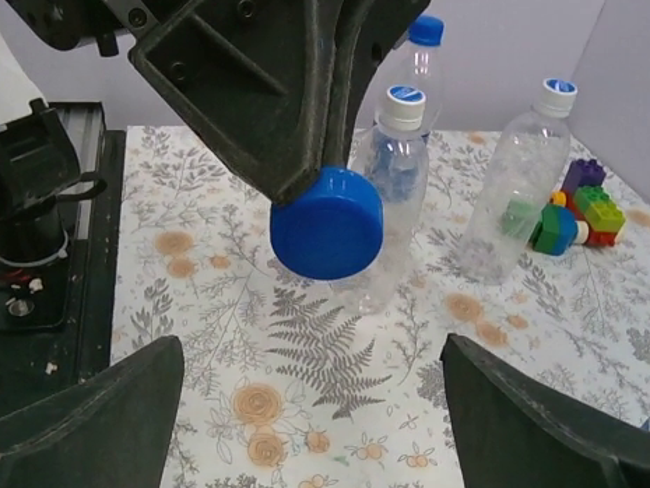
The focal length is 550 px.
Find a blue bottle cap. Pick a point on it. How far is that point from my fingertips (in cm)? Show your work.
Where the fingertips would meet: pixel (312, 348), depth ≈ 14.9 cm
Blue bottle cap: pixel (327, 232), depth ≈ 13.8 cm
Forward = object depth - fingertip depth = 13.8 - 14.9 = -1.1 cm
Right of the fingertips ≈ 0.4 cm
Down from the fingertips ≈ -3.0 cm
Total distance = sqrt(forward^2 + right^2 + down^2) = sqrt((-1.1)^2 + 0.4^2 + (-3.0)^2) = 3.2 cm
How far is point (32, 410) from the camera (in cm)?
9.3
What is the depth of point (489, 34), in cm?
82.4
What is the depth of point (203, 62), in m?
0.170
